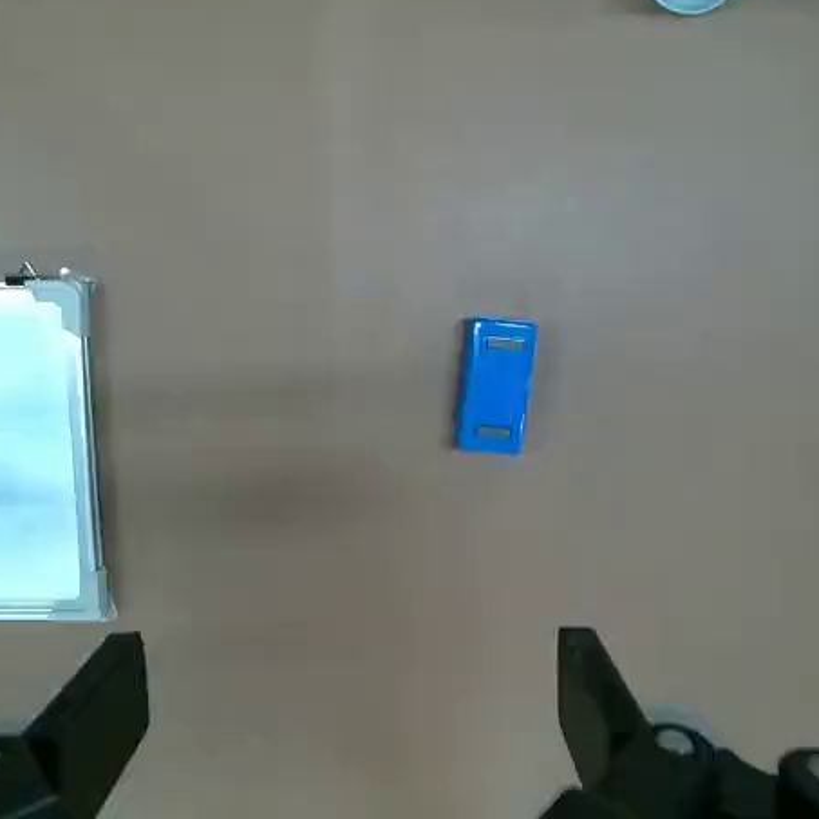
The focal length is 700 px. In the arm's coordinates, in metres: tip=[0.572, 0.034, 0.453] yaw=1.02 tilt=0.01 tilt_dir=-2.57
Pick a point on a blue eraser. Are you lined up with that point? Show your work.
Blue eraser: at (496, 344)
Going straight down, the gripper lands at: (393, 394)
Error right in the picture ≈ 0.082 m
Error up in the picture ≈ 0.044 m
Picture right, in the arm's axes = (cos(yaw), sin(yaw)) = (cos(1.02), sin(1.02)) = (0.523, 0.852)
Picture up, in the arm's axes = (-sin(yaw), cos(yaw)) = (-0.852, 0.523)
Move = error right × picture right + error up × picture up = 0.082 × (0.523, 0.852) + 0.044 × (-0.852, 0.523) = (0.005, 0.093) m
Goal = tip + move = (0.572, 0.034) + (0.005, 0.093) = (0.577, 0.127) m
Distance to move = √(0.005² + 0.093²) = 0.093 m
Lined up (within 0.02 m)? 0.093 ≥ 0.02, so no
